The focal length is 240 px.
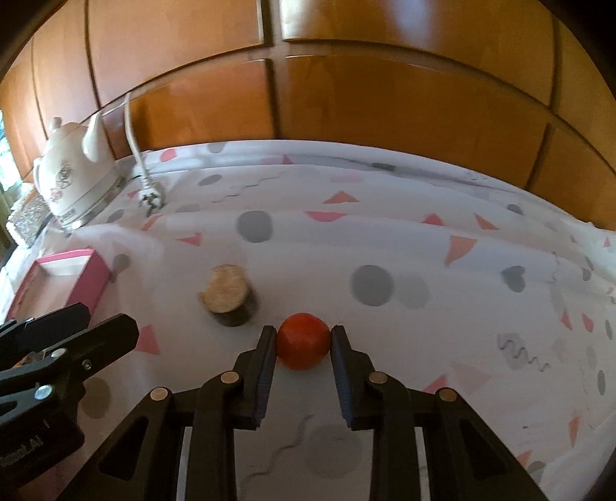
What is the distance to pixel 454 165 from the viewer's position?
0.770 ft

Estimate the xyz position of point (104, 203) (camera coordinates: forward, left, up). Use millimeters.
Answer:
(275, 322, 105)

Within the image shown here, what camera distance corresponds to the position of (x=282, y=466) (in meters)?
0.088

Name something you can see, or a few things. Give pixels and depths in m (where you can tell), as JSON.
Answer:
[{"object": "small red fruit", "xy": [303, 340], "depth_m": 0.109}, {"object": "wooden panel wall", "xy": [346, 89], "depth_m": 0.220}, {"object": "glittery box", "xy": [28, 218]}]

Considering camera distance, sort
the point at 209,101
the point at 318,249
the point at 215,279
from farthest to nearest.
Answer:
the point at 209,101 > the point at 318,249 > the point at 215,279

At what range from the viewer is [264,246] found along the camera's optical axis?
0.183m

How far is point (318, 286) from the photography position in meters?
0.160

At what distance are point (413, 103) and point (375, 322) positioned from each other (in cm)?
25.6

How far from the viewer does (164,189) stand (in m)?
0.266

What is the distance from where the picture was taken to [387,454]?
43 millimetres

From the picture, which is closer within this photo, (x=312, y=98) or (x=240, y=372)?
(x=240, y=372)

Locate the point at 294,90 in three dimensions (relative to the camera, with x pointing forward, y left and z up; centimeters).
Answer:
(23.5, 1.0, 22.1)

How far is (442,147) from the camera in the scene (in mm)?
237

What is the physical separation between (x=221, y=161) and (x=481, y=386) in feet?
1.185

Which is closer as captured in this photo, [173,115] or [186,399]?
[186,399]

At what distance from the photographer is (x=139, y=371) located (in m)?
0.116

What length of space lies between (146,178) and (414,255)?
28.8cm

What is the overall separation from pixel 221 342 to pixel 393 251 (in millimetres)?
134
